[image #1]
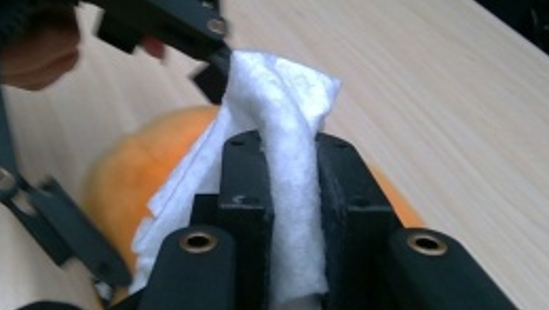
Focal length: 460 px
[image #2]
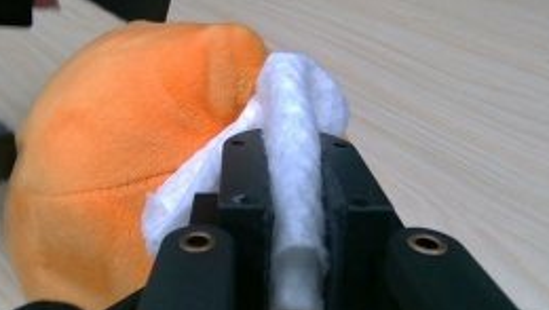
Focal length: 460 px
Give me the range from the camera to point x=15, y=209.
11.4cm.
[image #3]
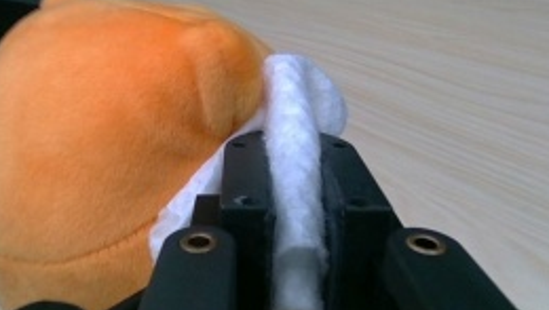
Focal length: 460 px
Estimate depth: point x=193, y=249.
6.6cm.
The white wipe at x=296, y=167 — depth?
9.1cm.
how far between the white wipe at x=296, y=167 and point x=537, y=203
20.0cm.
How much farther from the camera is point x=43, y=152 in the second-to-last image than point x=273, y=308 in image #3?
2.8cm.
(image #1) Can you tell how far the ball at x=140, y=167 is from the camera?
11.4cm.
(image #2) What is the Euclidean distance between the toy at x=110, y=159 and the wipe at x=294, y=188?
4.6cm.
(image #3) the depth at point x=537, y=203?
24.3cm.
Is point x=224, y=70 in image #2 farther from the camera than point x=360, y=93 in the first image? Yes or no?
No.
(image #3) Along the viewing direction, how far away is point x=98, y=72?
11.4cm.
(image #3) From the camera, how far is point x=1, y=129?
11.3cm.
